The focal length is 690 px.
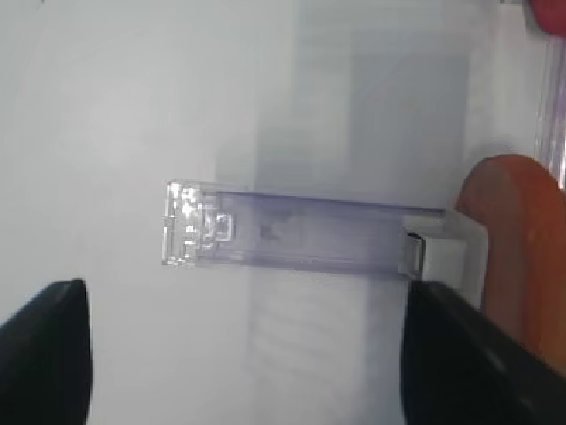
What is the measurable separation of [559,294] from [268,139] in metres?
0.140

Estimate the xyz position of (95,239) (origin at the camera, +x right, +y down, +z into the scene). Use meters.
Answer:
(-0.088, 0.013, 0.322)

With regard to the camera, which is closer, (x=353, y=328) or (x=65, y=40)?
(x=65, y=40)

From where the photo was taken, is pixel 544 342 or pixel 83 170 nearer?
pixel 544 342

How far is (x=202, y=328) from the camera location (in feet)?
1.091

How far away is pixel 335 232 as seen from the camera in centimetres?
32.5

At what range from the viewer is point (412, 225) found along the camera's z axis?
0.316 m

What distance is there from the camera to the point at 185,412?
0.341 metres

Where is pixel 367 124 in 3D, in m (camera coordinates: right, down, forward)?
(0.039, -0.040, 0.316)

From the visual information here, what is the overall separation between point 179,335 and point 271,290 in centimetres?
4.9

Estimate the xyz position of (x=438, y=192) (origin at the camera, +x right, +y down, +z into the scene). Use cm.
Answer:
(7.1, -0.9, 32.3)

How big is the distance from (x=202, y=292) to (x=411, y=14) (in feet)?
0.523

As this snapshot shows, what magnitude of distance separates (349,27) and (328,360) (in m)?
0.156

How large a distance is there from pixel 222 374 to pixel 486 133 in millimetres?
167

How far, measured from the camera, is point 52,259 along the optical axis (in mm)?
324

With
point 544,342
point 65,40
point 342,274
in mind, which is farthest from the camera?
point 342,274

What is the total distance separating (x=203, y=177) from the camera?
318 mm

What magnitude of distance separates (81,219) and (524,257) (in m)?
0.193

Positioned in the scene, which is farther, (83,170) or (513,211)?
(83,170)

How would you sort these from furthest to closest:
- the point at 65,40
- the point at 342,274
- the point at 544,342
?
the point at 342,274 → the point at 65,40 → the point at 544,342

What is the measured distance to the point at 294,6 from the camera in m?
0.304

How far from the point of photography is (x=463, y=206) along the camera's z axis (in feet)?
0.978

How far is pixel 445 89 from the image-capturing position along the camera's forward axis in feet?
1.030
